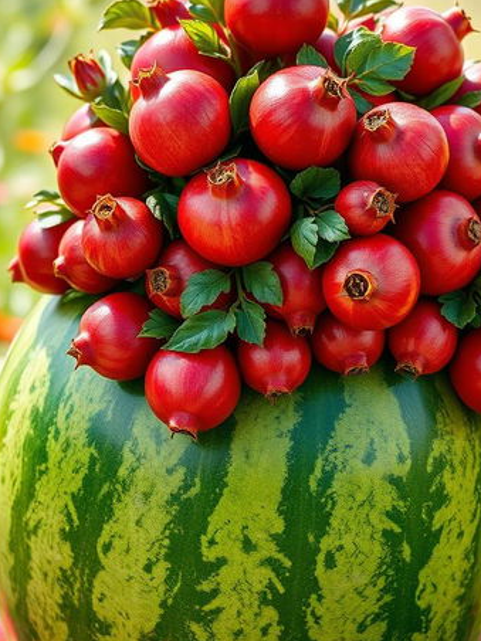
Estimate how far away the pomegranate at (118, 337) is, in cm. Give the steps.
Edges: (137, 294), (101, 376)
Physical size ≈ 5.5 cm
Size in the image = √((137 - 101)² + (376 - 294)²) = 90 px
Focal length ≈ 2710 px
Distance from the camera = focal length · physical size / size in the image = 2710 · 5.5 / 90 = 165.6 cm
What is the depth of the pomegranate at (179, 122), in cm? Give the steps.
Edges: (179, 70), (179, 177)
Physical size ≈ 6.4 cm
Size in the image = 177 - 70 = 107 px
Distance from the camera = focal length · physical size / size in the image = 2710 · 6.4 / 107 = 162.1 cm
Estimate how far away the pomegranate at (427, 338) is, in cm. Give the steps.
Edges: (396, 371), (447, 320)
Physical size ≈ 4.4 cm
Size in the image = √((447 - 396)² + (371 - 320)²) = 72 px
Distance from the camera = focal length · physical size / size in the image = 2710 · 4.4 / 72 = 165.6 cm
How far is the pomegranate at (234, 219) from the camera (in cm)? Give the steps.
Edges: (176, 213), (292, 213)
Physical size ≈ 6.9 cm
Size in the image = 292 - 176 = 116 px
Distance from the camera = focal length · physical size / size in the image = 2710 · 6.9 / 116 = 161.2 cm
